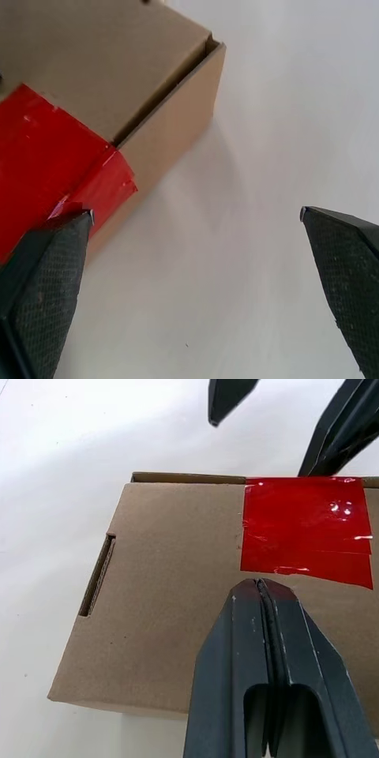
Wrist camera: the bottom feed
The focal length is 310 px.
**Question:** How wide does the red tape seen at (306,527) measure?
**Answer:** About 4.5 centimetres, judging by the image.

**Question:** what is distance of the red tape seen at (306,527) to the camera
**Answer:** Depth: 11.1 centimetres.

